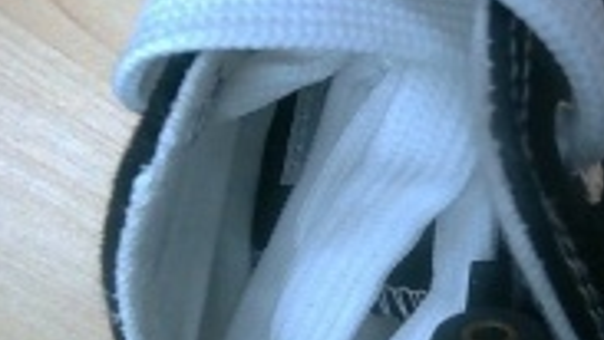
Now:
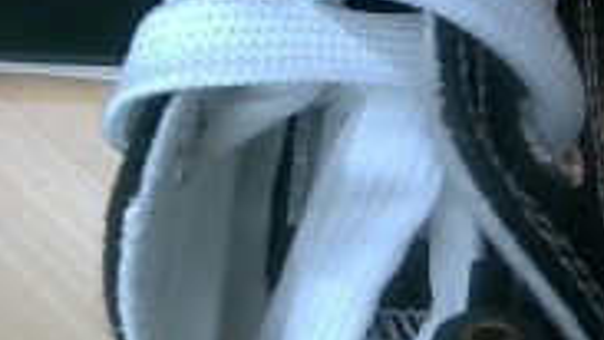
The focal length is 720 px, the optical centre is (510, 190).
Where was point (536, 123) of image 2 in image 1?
moved
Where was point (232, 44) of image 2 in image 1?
moved
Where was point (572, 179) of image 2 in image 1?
on the gripper
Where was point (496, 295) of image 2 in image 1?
on the gripper
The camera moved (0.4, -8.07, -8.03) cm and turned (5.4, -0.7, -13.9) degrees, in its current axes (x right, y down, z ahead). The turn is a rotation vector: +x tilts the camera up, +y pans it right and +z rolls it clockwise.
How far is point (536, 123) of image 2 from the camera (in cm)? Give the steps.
In image 1: it moved, so can't triangulate
Estimated depth ≈ 8.8 cm
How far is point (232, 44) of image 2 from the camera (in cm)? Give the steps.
In image 1: it moved, so can't triangulate
Estimated depth ≈ 7.9 cm
